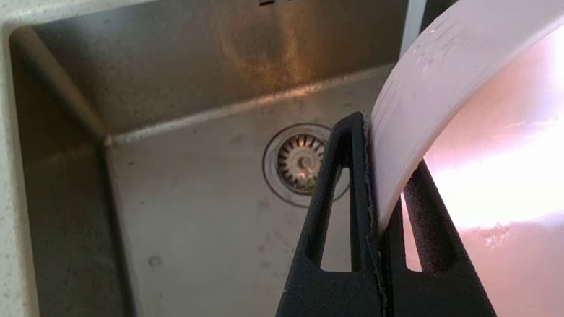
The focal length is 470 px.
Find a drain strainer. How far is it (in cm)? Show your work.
Pixel: (294, 151)
Edge pixels: (281, 198), (303, 124)
Apparent size = sqrt((303 - 281)**2 + (198 - 124)**2) = 77 px
Real size ~ 9.7 cm
Depth = focal length * real size / apparent size = 470 * 9.7 / 77 = 59.2 cm
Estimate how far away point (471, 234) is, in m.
0.171
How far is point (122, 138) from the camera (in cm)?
54.8
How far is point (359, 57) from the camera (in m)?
0.591
